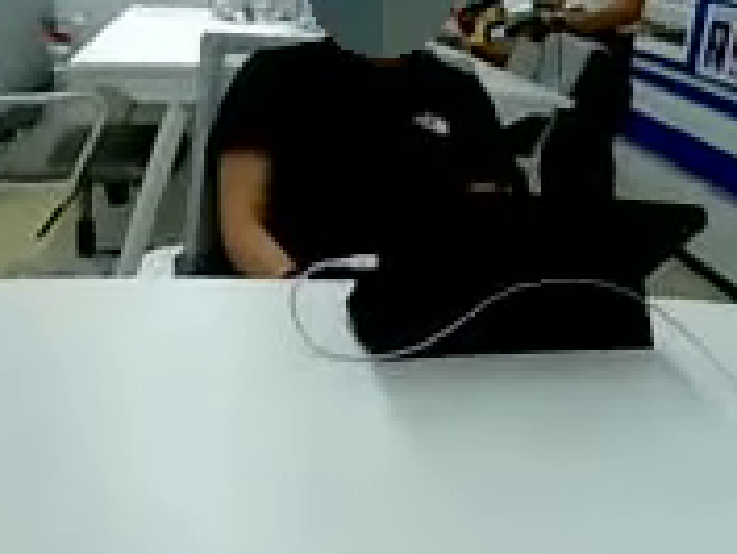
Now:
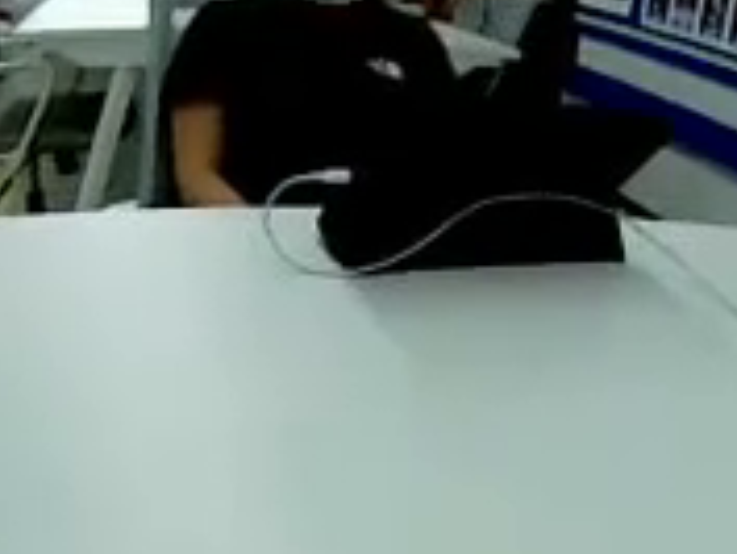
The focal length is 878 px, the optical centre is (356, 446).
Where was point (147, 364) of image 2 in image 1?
[164, 452]
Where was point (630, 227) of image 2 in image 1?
[660, 313]
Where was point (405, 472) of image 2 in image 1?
out of view
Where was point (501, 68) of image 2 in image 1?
[554, 118]
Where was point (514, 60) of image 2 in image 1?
[566, 110]
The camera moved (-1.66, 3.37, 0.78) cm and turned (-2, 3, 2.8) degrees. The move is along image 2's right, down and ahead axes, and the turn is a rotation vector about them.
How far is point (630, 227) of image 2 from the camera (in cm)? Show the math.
In image 1: (660, 313)
Lens distortion: too large to triangulate
Depth ≈ 71.7 cm
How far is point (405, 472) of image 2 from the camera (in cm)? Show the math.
In image 1: out of view, so can't triangulate
Depth ≈ 36.4 cm
